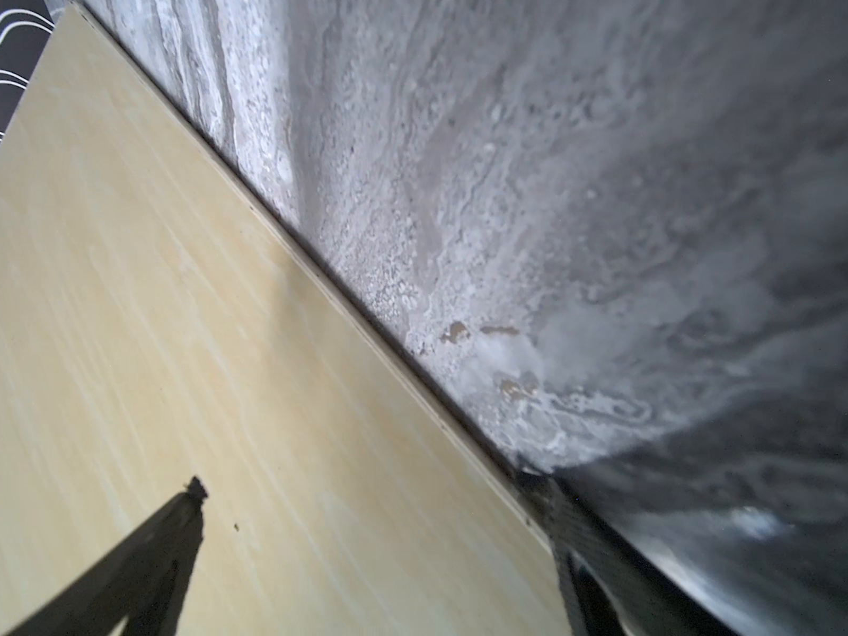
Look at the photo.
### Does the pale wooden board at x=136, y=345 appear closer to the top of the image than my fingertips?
yep

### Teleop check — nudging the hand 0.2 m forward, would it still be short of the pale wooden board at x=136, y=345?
nope

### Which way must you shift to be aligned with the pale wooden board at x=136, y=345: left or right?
left

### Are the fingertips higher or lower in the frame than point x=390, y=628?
higher

